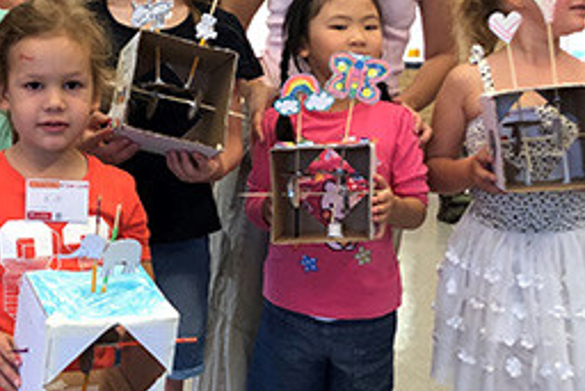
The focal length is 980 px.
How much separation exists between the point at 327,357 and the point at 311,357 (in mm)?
31

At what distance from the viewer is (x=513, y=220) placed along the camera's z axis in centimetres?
180

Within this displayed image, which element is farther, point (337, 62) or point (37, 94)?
point (337, 62)

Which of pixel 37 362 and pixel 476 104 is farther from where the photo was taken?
pixel 476 104

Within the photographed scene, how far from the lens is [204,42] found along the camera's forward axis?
1647mm

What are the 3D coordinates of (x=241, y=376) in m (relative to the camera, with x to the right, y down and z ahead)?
(-0.11, 0.37, 2.02)

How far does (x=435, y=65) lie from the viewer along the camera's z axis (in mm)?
2021

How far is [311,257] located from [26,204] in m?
0.62

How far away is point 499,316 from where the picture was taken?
5.78 ft

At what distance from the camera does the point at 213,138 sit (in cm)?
154

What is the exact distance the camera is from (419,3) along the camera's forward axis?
199cm

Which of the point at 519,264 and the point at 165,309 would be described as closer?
the point at 165,309

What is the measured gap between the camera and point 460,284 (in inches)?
72.1

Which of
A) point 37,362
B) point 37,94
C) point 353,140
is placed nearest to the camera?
point 37,362

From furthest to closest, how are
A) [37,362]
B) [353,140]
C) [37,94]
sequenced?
[353,140] > [37,94] > [37,362]

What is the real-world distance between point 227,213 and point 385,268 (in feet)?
1.17

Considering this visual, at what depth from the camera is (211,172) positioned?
160 cm

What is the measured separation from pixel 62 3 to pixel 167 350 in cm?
60

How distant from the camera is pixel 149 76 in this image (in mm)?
1499

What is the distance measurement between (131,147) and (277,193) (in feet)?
0.83

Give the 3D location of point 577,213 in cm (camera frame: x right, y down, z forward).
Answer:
(51, 3, 179)

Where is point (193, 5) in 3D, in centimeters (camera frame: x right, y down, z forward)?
(-18, -34, 176)

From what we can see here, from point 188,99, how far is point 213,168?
0.14 m
